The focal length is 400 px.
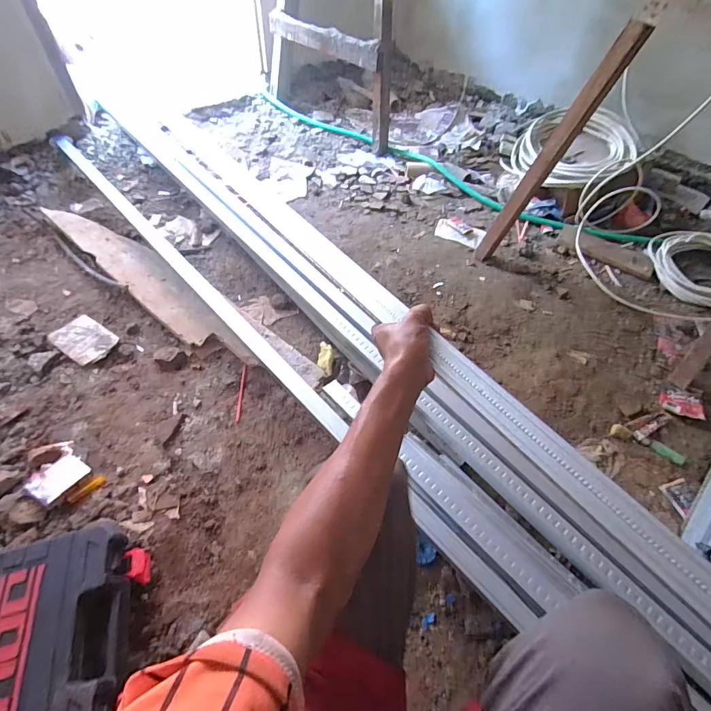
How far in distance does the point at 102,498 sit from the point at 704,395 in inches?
52.79

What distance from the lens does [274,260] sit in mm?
1171

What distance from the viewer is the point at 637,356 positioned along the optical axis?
1032 mm

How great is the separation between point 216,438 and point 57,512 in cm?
28.9

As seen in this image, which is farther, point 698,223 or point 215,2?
point 215,2

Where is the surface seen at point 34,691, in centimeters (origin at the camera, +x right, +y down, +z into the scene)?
(-37.2, 38.9, 46.4)

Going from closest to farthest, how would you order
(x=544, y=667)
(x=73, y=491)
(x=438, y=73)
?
(x=544, y=667) < (x=73, y=491) < (x=438, y=73)

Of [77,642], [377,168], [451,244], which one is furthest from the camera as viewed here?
[377,168]

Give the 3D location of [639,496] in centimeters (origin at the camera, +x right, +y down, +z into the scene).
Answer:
(57.5, 28.6, 81.1)

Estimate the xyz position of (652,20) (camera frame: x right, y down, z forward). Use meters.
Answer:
(0.547, -0.617, 0.738)

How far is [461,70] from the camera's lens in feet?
6.477

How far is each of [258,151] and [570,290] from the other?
49.88 inches

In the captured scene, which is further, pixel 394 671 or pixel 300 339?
pixel 300 339

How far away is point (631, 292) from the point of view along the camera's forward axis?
1167 millimetres

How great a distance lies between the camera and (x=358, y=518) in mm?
344

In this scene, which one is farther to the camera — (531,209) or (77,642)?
(531,209)

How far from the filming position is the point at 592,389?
0.961 m

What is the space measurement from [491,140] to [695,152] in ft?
2.399

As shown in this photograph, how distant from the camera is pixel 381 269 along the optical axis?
1188 mm

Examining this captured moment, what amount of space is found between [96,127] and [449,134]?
1.391m

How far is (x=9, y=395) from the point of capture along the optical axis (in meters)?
0.865

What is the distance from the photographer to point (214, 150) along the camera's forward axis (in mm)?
1583

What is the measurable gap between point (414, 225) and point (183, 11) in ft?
4.078
